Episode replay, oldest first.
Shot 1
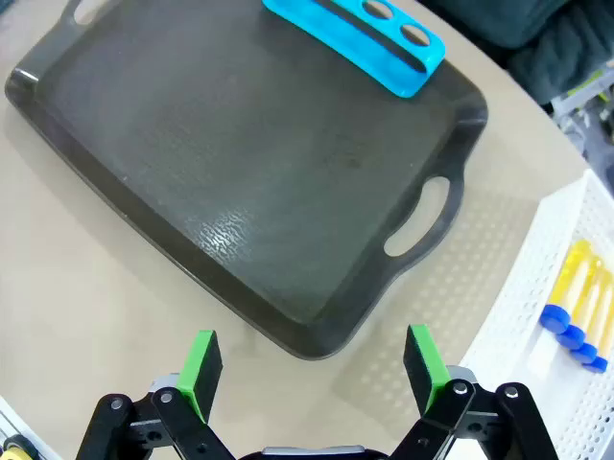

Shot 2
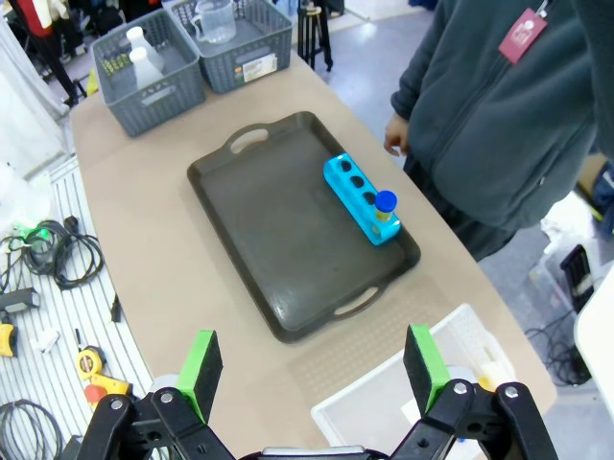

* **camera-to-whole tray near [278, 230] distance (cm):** 61.8
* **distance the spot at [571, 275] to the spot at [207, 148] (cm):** 163.7
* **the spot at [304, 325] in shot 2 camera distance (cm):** 55.6
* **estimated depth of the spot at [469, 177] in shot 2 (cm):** 57.5
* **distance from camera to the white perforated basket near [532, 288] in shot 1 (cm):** 24.0
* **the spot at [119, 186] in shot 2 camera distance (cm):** 65.9
